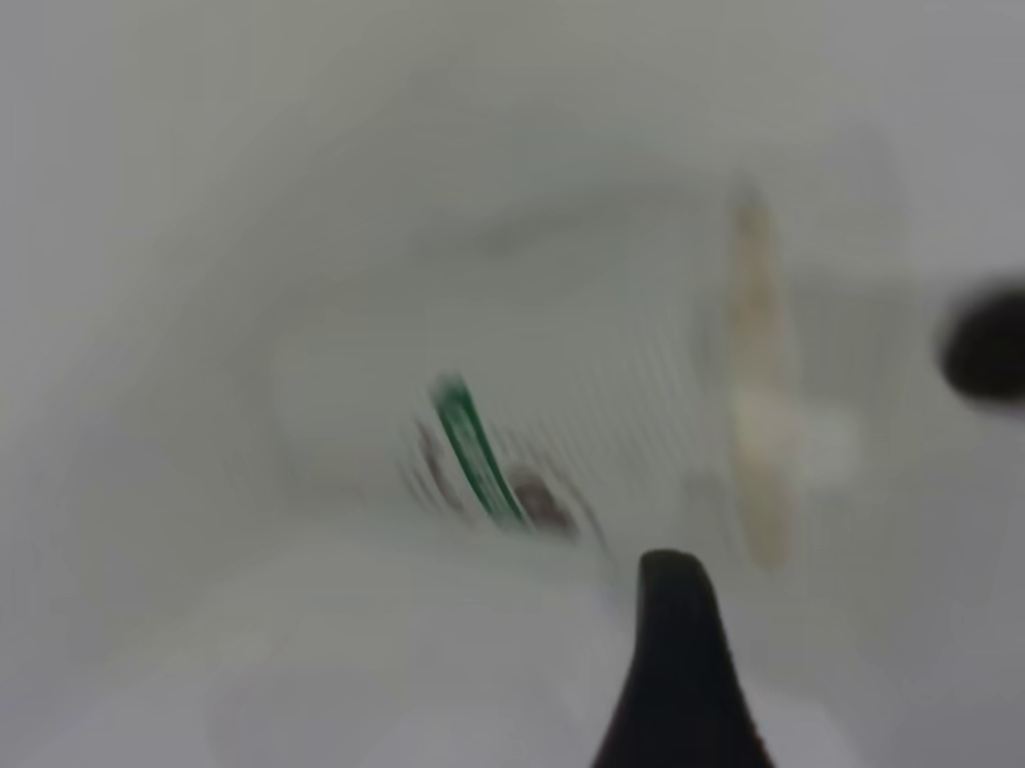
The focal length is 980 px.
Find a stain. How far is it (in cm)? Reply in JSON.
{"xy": [985, 343], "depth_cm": 26.5}
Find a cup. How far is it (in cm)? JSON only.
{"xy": [575, 416], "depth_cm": 29.9}
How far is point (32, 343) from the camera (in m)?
0.36
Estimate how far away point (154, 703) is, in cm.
34.8
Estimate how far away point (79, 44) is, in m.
0.34
